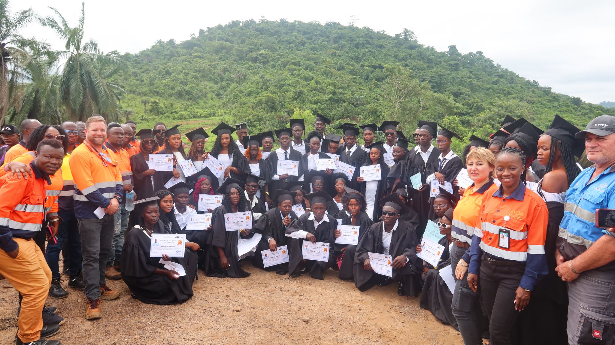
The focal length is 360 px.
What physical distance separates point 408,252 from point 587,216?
10.8 ft

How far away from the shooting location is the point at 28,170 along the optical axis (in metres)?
3.74

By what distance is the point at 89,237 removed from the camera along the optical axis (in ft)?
15.4

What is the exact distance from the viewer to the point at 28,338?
3.81m

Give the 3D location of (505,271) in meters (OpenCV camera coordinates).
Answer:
(1.81, 0.90, 3.30)

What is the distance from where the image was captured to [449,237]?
5.22 metres

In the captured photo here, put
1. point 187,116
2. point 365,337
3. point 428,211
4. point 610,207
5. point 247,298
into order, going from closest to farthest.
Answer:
1. point 610,207
2. point 365,337
3. point 247,298
4. point 428,211
5. point 187,116

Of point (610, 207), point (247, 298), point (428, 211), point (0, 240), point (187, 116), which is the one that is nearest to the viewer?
point (610, 207)

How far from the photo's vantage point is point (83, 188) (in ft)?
14.9

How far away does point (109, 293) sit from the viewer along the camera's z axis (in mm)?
5289

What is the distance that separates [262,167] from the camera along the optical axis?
8.26 metres

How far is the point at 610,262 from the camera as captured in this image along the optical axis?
2697 millimetres

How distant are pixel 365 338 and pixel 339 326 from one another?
0.42 metres

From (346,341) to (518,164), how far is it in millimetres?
2905

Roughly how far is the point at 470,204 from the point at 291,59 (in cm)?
5979

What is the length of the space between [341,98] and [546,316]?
99.0 feet

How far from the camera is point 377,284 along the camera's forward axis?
6305mm

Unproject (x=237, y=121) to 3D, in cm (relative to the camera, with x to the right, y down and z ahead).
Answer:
(-623, -454, 3192)

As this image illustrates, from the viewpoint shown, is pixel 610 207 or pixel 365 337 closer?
pixel 610 207

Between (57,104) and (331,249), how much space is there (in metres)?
24.0

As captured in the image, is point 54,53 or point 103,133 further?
point 54,53

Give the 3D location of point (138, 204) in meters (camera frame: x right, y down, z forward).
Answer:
(-2.62, 0.49, 5.59)

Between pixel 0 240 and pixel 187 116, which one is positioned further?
pixel 187 116
